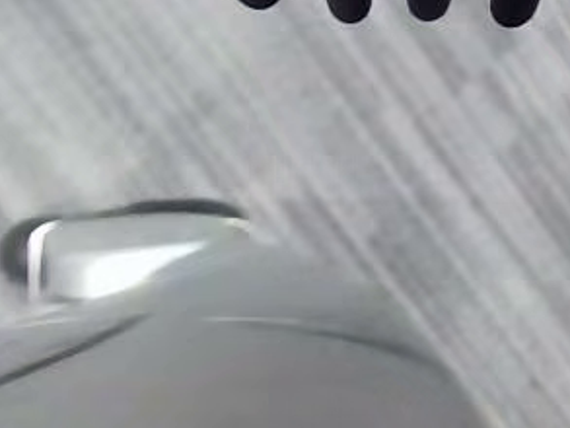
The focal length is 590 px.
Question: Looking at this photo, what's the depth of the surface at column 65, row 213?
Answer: 57.0 centimeters.

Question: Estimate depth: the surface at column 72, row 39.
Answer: 56.7 centimeters.

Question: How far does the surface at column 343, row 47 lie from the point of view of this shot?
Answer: 60.5 centimeters.

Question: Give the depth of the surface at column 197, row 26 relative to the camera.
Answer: 58.1 centimeters.

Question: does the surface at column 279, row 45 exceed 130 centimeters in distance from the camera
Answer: No.

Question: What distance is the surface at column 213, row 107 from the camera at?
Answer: 58.5 centimeters.

